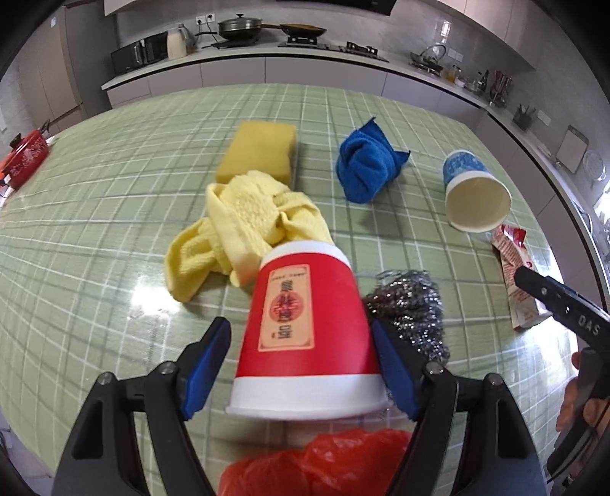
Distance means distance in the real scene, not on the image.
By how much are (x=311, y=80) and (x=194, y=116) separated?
1.26 meters

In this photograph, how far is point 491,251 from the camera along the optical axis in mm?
185

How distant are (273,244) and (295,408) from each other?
9.1cm

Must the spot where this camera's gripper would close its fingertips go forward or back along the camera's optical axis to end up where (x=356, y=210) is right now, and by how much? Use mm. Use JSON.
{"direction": "forward", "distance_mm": 62}

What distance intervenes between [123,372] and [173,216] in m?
0.13

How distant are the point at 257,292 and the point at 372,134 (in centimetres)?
20.0

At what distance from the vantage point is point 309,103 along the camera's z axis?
12.20 inches

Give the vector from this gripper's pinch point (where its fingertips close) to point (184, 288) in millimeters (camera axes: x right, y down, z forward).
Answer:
(-72, -17, 5)

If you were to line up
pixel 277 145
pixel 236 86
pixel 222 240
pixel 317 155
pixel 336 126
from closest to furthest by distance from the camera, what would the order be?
pixel 222 240 → pixel 277 145 → pixel 317 155 → pixel 336 126 → pixel 236 86

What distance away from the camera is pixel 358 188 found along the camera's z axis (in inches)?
6.14

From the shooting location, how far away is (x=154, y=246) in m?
0.16

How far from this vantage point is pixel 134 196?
0.622ft

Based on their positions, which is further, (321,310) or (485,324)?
(485,324)

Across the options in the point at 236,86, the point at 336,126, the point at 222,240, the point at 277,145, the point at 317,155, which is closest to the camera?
the point at 222,240

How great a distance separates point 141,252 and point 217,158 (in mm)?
126

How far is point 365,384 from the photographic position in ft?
0.25

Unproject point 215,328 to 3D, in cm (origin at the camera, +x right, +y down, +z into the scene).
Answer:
(-3.8, 3.1, 9.9)

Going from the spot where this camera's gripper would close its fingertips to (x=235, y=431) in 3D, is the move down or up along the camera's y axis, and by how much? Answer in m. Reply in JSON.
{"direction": "down", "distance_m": 0.062}

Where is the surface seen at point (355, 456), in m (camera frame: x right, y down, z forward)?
(0.023, 0.078, 0.067)

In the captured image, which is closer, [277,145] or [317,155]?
[277,145]

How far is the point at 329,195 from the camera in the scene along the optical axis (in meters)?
0.20

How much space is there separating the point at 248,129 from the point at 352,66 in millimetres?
1377

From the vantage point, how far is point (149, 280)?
0.481 feet

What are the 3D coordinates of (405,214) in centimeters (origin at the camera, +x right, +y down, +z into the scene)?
(9.9, -4.2, 19.6)

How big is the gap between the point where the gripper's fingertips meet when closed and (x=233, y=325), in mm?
40

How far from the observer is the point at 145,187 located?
197 mm
